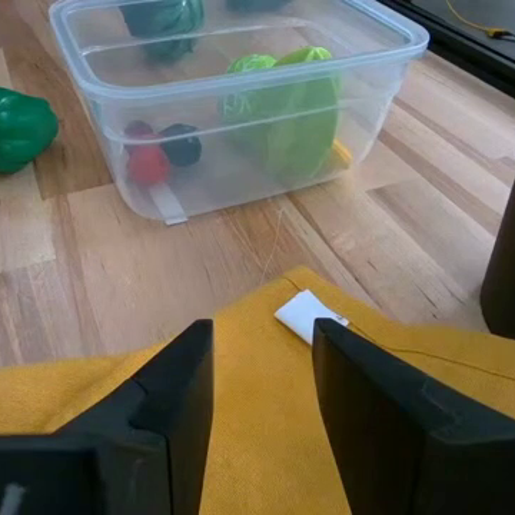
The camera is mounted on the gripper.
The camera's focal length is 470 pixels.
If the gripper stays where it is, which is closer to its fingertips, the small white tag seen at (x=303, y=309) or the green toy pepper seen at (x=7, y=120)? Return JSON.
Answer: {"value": "small white tag"}
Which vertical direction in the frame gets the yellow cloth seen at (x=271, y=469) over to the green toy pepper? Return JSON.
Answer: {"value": "up"}
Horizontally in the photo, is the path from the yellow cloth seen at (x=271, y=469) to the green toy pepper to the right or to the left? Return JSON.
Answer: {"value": "left"}
